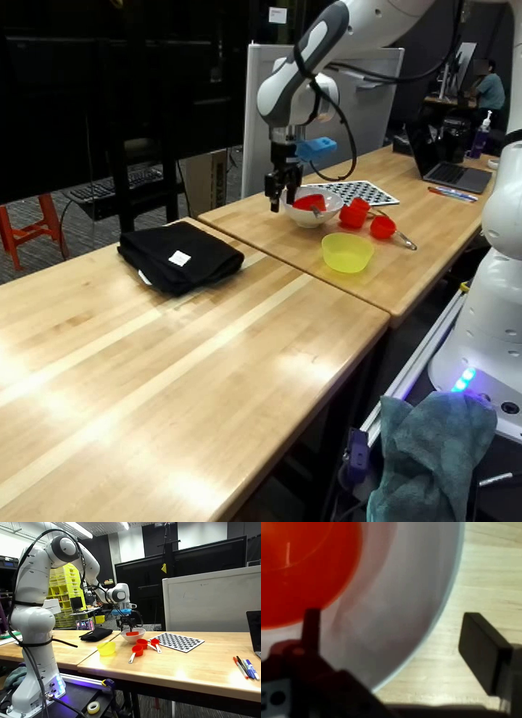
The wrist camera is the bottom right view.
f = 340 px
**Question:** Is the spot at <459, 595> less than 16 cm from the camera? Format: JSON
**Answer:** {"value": false}

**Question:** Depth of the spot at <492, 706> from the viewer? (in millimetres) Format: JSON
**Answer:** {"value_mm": 268}

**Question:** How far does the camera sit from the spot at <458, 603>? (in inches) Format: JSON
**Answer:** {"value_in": 9.3}

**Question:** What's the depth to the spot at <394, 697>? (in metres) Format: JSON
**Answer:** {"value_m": 0.253}

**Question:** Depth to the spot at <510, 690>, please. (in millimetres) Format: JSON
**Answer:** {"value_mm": 106}

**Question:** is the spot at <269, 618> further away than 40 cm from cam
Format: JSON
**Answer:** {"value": false}

